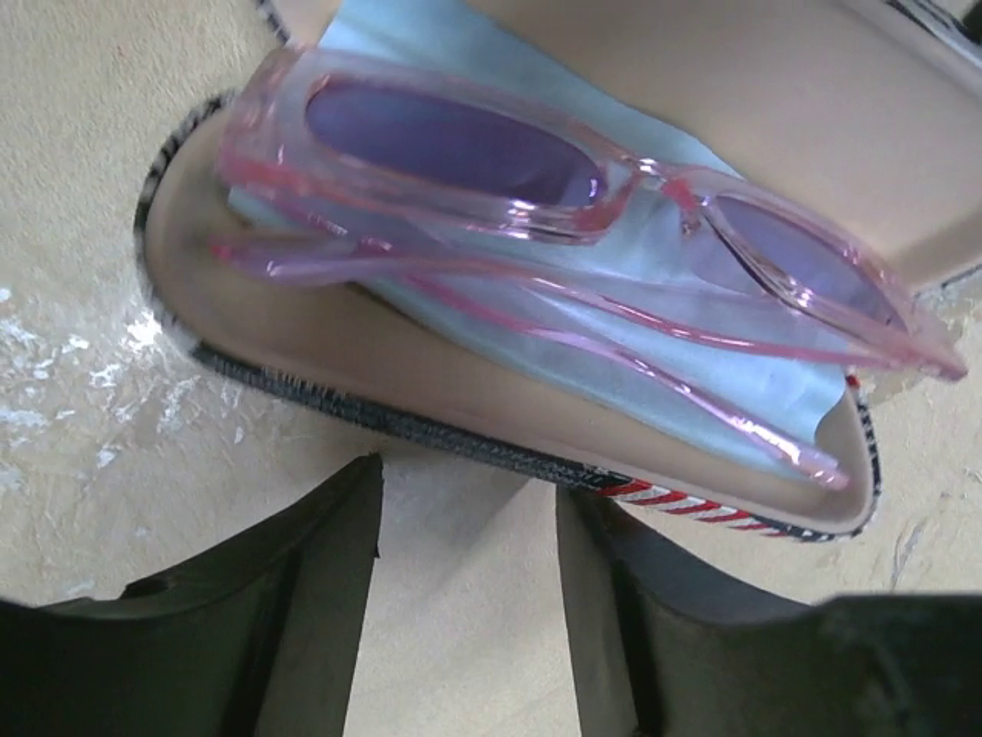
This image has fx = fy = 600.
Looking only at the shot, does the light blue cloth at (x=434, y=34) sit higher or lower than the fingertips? Higher
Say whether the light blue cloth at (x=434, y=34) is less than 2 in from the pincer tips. No
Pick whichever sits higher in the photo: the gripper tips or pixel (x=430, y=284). Pixel (x=430, y=284)
